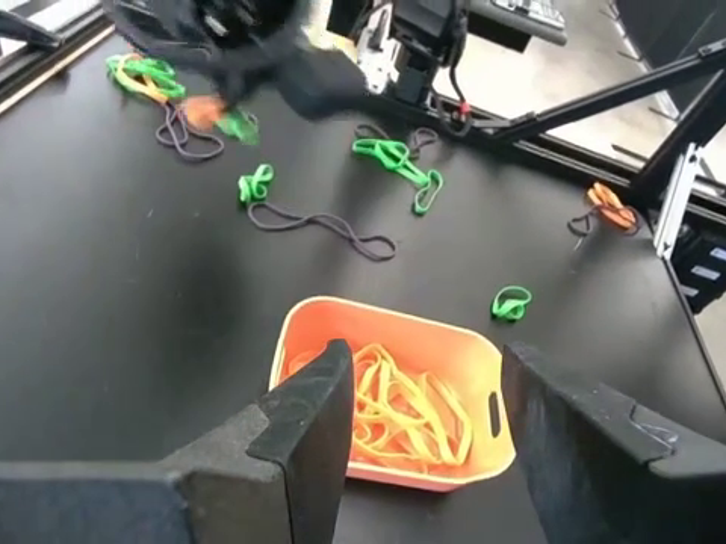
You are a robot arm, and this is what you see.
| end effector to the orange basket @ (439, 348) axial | 213 mm |
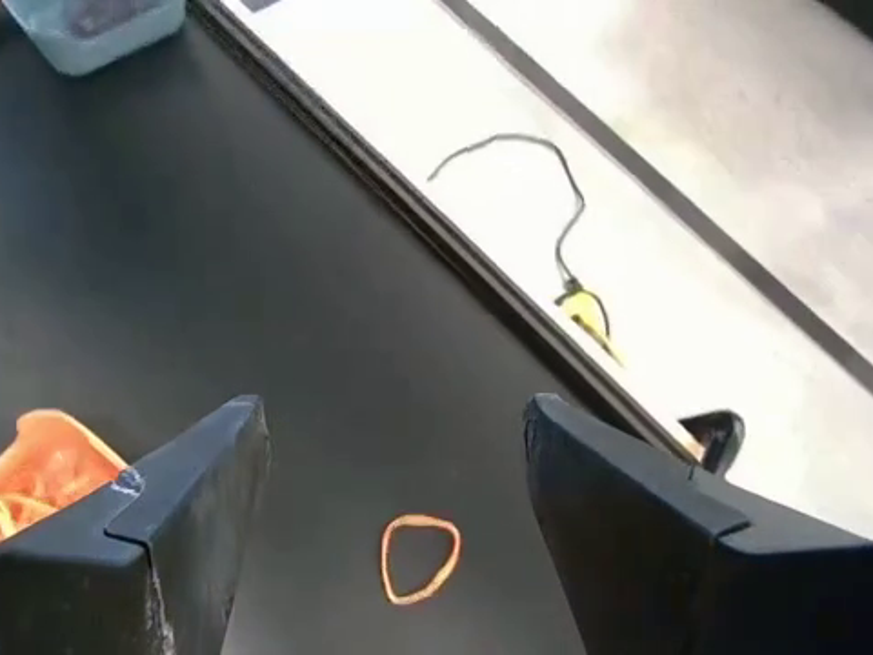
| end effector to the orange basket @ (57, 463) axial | 260 mm |
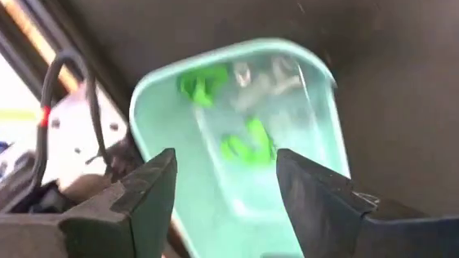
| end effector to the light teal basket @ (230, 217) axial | 70 mm |
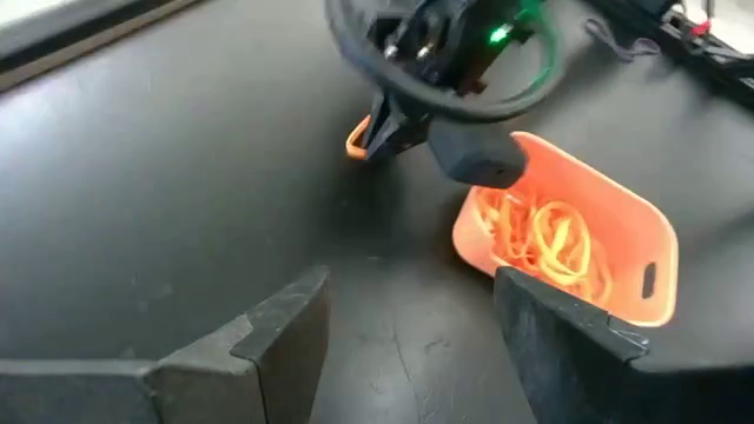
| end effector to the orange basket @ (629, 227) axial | 186 mm |
